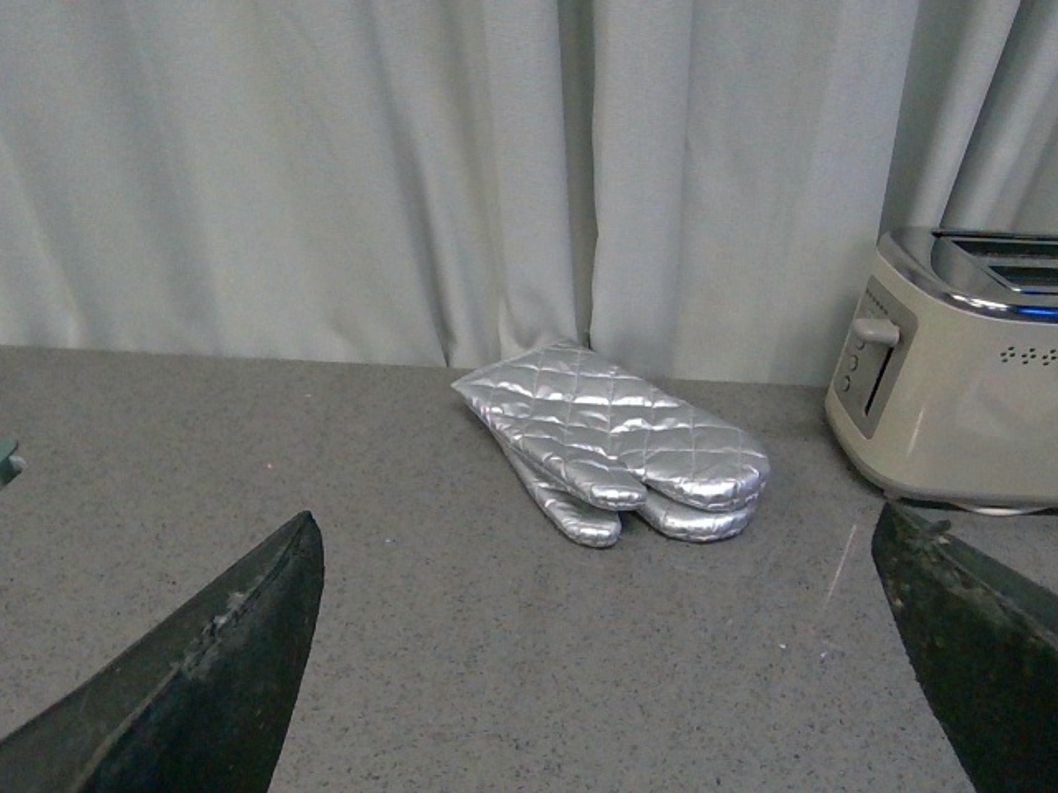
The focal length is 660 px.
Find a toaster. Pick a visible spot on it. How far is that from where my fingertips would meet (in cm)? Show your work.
Where the fingertips would meet: pixel (595, 526), depth ≈ 10.2 cm
Toaster: pixel (943, 392), depth ≈ 47.2 cm
Ahead = object depth − fingertip depth = 47.2 − 10.2 = 37.0 cm
Right of the fingertips ≈ 28.9 cm
Down from the fingertips ≈ -2.8 cm
Distance = √(ahead² + right² + down²) = √(37.0² + 28.9² + (-2.8)²) = 47.0 cm
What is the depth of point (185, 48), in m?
0.555
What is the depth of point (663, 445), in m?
0.534
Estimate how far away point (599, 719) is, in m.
0.371
